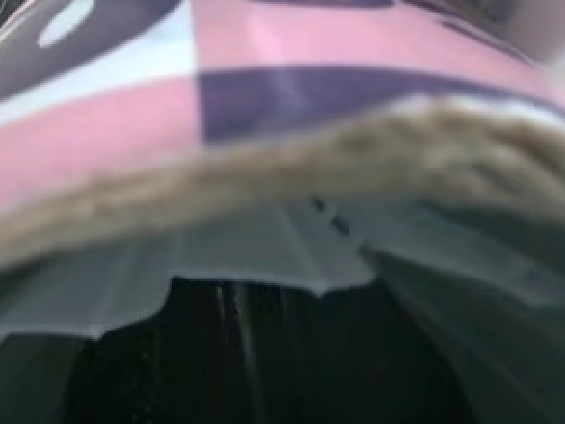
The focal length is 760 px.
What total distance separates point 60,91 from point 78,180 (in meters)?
0.011

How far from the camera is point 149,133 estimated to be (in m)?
0.040

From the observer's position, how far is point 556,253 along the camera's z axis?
58mm

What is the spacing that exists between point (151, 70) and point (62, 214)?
1.2cm

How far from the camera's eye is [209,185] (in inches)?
1.51

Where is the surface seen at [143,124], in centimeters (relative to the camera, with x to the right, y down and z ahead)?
(-0.8, -0.5, 4.1)

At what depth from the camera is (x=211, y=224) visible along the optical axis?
0.051m

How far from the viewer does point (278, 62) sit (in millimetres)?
41

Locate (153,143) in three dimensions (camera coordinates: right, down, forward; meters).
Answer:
(-0.007, -0.004, 0.039)

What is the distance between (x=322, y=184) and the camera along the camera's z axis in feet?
0.127

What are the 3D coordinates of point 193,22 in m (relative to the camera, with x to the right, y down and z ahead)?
(-0.006, -0.013, 0.051)

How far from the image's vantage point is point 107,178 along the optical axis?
0.039 meters

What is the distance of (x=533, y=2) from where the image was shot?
2.42 inches

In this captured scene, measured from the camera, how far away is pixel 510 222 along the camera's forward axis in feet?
0.182

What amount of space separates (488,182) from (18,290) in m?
0.033
